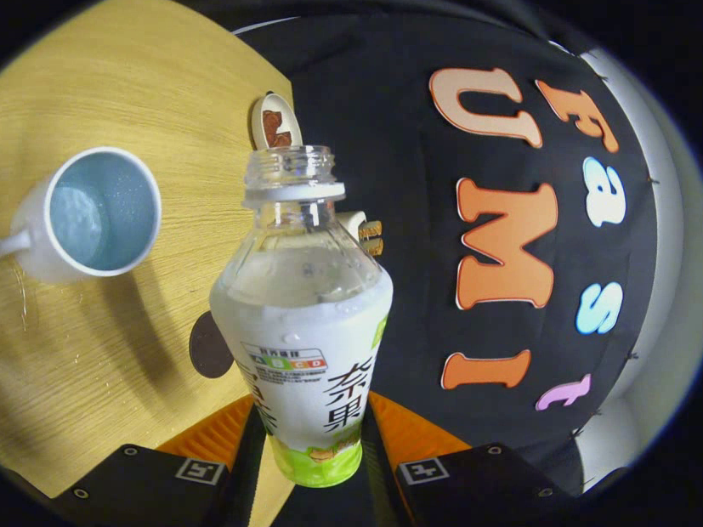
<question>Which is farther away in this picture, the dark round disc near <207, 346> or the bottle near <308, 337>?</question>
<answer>dark round disc</answer>
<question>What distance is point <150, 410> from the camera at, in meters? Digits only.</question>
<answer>0.210</answer>
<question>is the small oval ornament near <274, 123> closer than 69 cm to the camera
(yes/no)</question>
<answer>Yes</answer>
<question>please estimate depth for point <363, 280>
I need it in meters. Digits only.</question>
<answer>0.081</answer>
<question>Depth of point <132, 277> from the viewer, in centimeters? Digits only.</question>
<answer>23.1</answer>
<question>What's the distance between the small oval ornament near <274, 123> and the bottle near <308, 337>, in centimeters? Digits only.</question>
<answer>59.7</answer>
